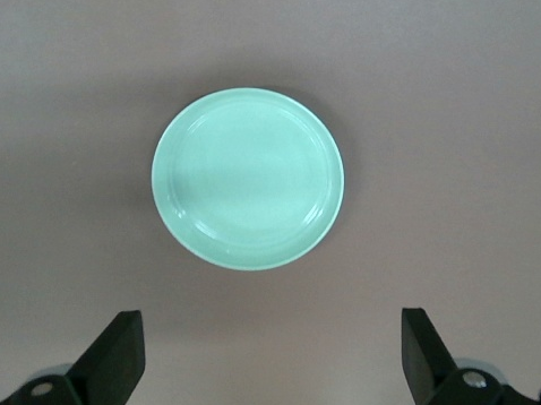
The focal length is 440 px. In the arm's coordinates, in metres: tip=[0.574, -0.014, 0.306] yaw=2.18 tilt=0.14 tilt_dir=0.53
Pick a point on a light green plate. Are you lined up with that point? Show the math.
Light green plate: at (249, 172)
Going straight down, the gripper lands at: (291, 140)
Offset right in the image ≈ -0.045 m
Offset up in the image ≈ -0.035 m
Image right, in the arm's axes = (cos(yaw), sin(yaw)) = (cos(2.18), sin(2.18)) = (-0.572, 0.820)
Image up, in the arm's axes = (-sin(yaw), cos(yaw)) = (-0.820, -0.572)
Move = offset right × image right + offset up × image up = -0.045 × (-0.572, 0.820) + (-0.035) × (-0.820, -0.572) = (0.054, -0.017) m
Goal = tip + move = (0.574, -0.014) + (0.054, -0.017) = (0.628, -0.031) m
Length of the move = √(0.054² + (-0.017)²) = 0.057 m
Lined up (within 0.02 m)? 0.057 ≥ 0.02, so no
